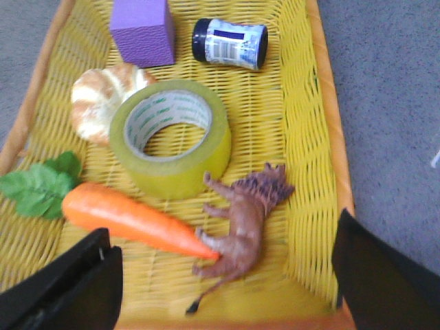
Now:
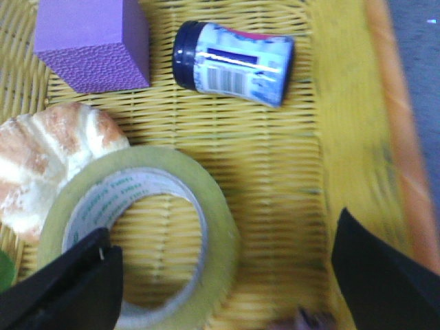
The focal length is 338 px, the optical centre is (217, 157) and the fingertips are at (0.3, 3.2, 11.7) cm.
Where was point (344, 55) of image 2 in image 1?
[296, 36]
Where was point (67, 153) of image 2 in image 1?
[124, 90]
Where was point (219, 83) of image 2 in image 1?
[220, 52]
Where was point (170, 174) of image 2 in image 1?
[190, 92]
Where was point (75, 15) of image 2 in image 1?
[136, 10]
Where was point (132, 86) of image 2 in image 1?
[163, 62]
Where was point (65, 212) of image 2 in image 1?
[126, 112]
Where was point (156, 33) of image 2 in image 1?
[179, 35]
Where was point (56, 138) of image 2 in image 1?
[119, 79]
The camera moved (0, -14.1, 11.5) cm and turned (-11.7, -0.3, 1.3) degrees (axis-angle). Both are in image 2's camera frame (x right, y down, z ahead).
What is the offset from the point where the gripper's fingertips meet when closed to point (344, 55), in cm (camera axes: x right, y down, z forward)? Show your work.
Same point in image 1: (296, 36)
Lens distortion: small
Without the rotation = (296, 36) rotated by (11.7, 0.3, -1.3) degrees = (302, -52)
Parallax in y = -52 − 55 = -107 px
Pixels from centre = -52 − 157 = -209 px
Depth = (focal length × move down − pixels from centre × move ahead) / parallax = (338 × (-14.1) − (-209) × 11.5) / (-107) = (-4765.8 − (-2403.5)) / (-107) = -2362.3 / (-107) = 22.1 cm
Right of the camera = (x − centre x) × depth / focal length = (344 − 217) × 22.1 / 338 = 8.3 cm
Down from the camera = (y − centre y) × depth / focal length = (55 − 157) × 22.1 / 338 = -6.7 cm
Offset = (right, down, depth) − fingertips = (8.3, -6.7, 22.1) − (0.3, 3.2, 11.7) = (8.0, -9.9, 10.4) cm
Between the fingers? no
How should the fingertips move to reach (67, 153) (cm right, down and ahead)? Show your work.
Same point in image 1: (124, 90)
Lens distortion: small
Without the rotation = (124, 90) rotated by (11.7, 0.3, -1.3) degrees = (118, 17)
Parallax in y = 17 − 153 = -136 px
Pixels from centre = 17 − 157 = -140 px
Depth = (focal length × move down − pixels from centre × move ahead) / parallax = (338 × (-14.1) − (-140) × 11.5) / (-136) = (-4765.8 − (-1610)) / (-136) = -3155.8 / (-136) = 23.2 cm
Right of the camera = (x − centre x) × depth / focal length = (67 − 217) × 23.2 / 338 = -10.3 cm
Down from the camera = (y − centre y) × depth / focal length = (153 − 157) × 23.2 / 338 = -0.3 cm
Offset = (right, down, depth) − fingertips = (-10.3, -0.3, 23.2) − (0.3, 3.2, 11.7) = (-10.6, -3.5, 11.5) cm
Between the fingers? no
